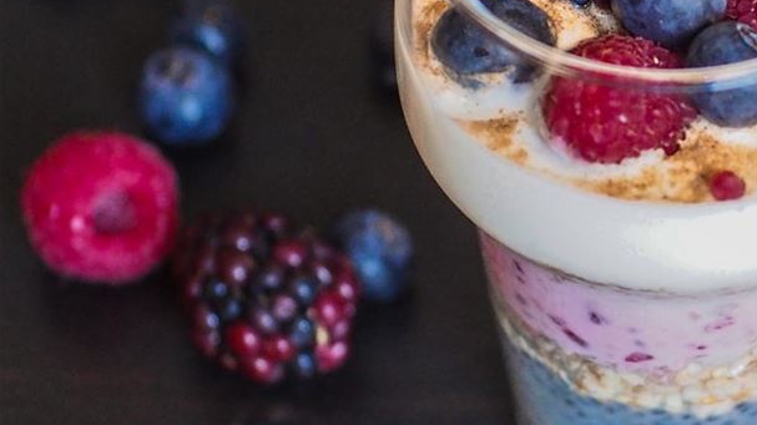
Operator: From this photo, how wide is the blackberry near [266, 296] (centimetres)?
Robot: about 2.4 centimetres
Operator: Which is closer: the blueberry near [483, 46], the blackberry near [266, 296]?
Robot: the blueberry
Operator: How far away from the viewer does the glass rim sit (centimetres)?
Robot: about 30.1 centimetres
